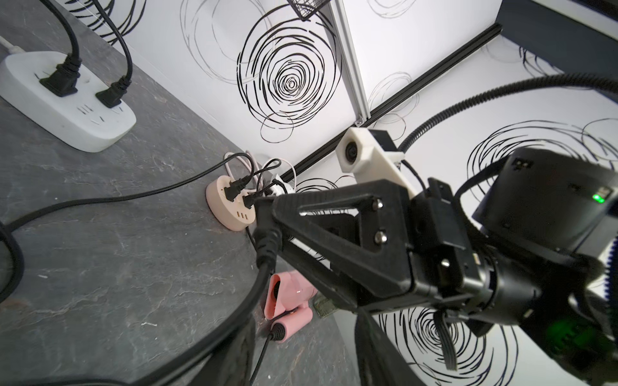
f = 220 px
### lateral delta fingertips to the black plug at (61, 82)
Left by 25.2 centimetres.

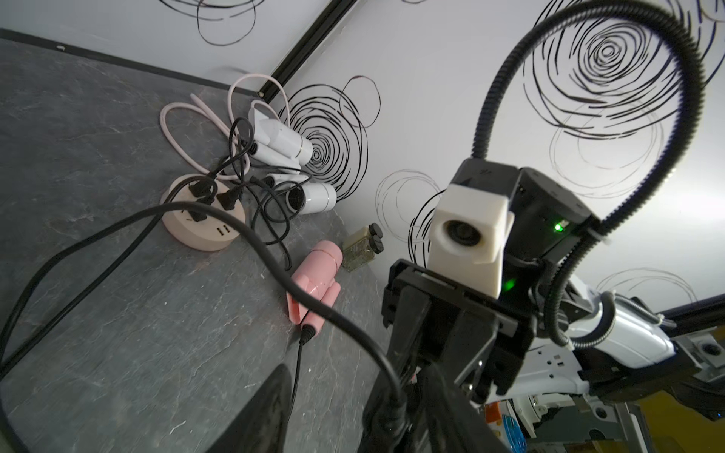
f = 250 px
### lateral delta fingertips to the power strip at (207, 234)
Left by 21.1 centimetres.

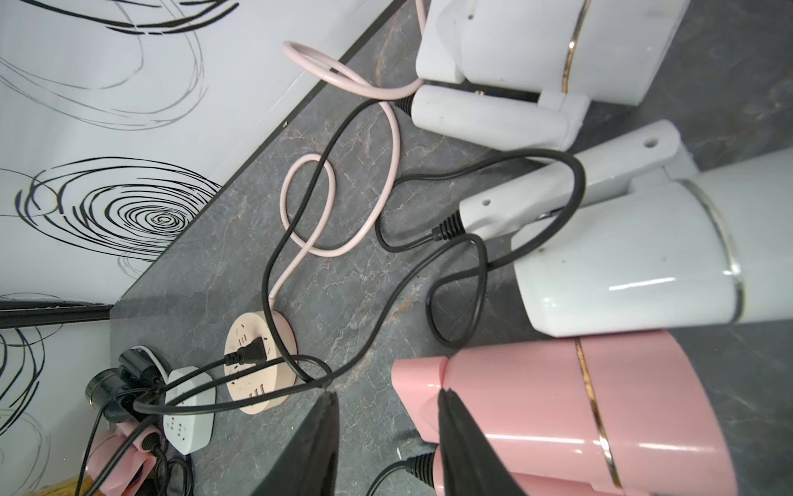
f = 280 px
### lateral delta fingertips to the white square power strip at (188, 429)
Left by 28.3 centimetres.

